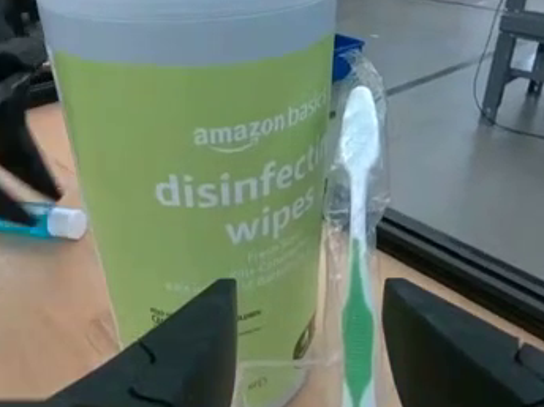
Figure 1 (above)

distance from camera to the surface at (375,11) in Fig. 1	4610 mm
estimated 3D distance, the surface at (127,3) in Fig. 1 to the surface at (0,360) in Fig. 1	236 mm
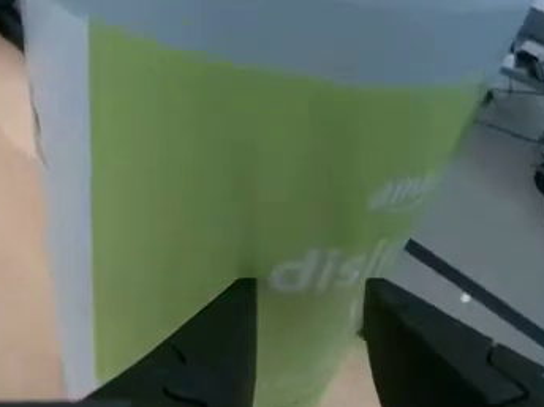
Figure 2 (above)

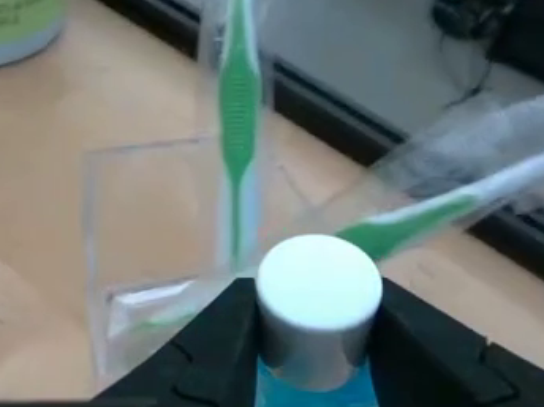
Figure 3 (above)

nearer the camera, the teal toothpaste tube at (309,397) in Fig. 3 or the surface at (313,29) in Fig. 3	the teal toothpaste tube at (309,397) in Fig. 3
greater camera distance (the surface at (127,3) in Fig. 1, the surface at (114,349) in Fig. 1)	the surface at (114,349) in Fig. 1
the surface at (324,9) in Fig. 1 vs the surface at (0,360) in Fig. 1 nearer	the surface at (324,9) in Fig. 1
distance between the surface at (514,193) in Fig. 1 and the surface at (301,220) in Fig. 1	2119 mm
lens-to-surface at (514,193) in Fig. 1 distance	2086 mm
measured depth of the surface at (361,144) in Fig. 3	277 mm
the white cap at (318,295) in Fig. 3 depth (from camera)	89 mm
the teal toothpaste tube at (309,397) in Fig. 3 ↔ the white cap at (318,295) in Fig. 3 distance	28 mm
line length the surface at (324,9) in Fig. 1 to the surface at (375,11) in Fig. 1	4826 mm
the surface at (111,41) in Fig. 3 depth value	297 mm
